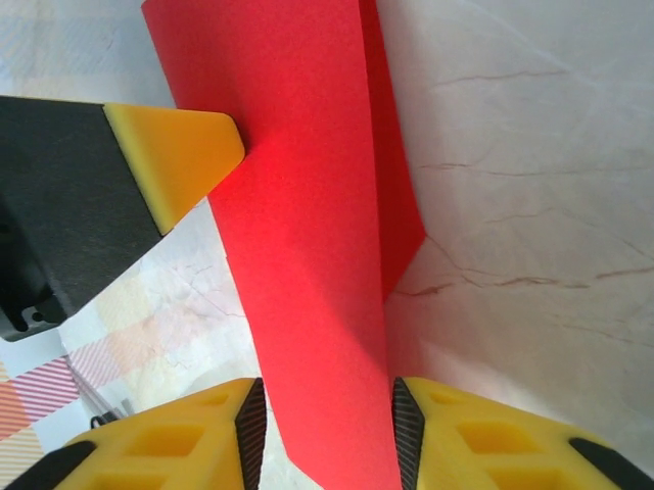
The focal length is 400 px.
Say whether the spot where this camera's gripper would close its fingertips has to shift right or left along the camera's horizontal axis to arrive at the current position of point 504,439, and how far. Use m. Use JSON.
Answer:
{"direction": "right", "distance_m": 0.030}

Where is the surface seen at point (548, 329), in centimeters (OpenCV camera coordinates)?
(4.7, 1.7, 8.3)

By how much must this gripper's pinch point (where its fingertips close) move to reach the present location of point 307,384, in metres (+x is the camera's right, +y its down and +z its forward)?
(-0.007, 0.016, 0.057)

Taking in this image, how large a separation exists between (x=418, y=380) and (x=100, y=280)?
0.271 ft

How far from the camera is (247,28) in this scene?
11.0 cm

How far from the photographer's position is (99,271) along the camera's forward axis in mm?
103

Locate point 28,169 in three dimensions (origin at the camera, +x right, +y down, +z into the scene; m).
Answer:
(-0.066, -0.017, 0.089)

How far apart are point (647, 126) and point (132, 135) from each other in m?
0.10

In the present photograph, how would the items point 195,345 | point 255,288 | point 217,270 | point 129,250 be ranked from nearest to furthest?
point 129,250, point 255,288, point 217,270, point 195,345

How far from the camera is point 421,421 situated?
6.8cm

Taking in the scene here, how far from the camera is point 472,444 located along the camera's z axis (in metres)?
0.07

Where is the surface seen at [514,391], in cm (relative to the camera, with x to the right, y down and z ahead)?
(4.5, 3.4, 9.3)

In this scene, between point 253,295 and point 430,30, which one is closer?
point 430,30

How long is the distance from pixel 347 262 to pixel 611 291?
60 mm

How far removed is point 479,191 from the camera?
84mm

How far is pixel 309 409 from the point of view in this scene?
155 millimetres

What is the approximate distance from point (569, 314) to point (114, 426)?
0.09 meters

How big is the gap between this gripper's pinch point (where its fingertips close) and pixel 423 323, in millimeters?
32

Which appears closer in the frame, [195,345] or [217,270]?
[217,270]

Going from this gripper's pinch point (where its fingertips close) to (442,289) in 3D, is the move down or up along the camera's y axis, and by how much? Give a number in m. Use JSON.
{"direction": "up", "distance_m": 0.025}

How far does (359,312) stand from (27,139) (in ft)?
0.30

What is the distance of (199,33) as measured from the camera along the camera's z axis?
12.6cm

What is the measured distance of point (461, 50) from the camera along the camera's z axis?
0.08m

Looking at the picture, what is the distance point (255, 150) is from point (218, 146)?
0.01 m

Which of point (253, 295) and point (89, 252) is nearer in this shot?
point (89, 252)

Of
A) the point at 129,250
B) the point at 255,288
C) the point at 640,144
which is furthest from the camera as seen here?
the point at 255,288

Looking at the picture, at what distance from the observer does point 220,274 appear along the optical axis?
177 mm
